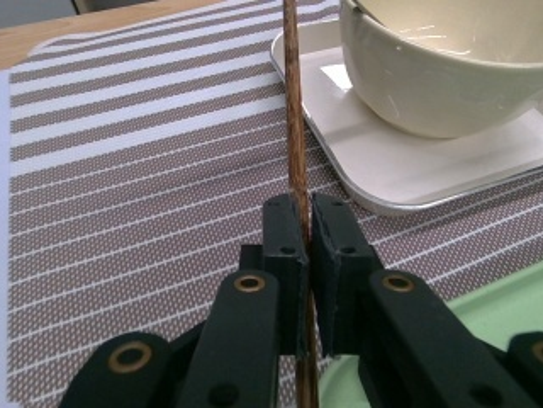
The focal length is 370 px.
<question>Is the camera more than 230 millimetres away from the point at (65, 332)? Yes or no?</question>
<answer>No.</answer>
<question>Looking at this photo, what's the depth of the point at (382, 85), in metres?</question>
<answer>0.172 metres.</answer>
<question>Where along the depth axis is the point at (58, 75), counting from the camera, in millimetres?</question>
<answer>237 millimetres.</answer>
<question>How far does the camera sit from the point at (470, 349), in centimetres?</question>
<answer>5.5 centimetres.</answer>
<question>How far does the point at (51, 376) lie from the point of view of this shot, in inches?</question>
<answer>5.4 inches.</answer>
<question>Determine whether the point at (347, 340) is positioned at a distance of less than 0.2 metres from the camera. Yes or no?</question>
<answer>Yes.</answer>
